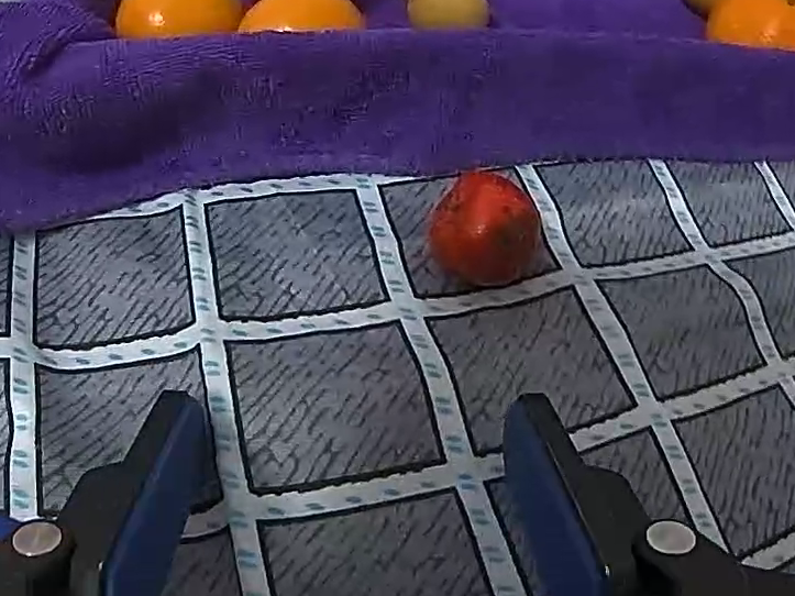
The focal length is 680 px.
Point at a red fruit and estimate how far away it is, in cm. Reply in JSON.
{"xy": [484, 227], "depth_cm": 13.6}
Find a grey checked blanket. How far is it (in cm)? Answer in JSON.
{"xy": [326, 352], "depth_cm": 13.2}
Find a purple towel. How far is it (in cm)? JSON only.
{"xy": [456, 118], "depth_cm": 15.7}
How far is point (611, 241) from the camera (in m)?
0.161
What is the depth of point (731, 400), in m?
0.130
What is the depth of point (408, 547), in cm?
10.7
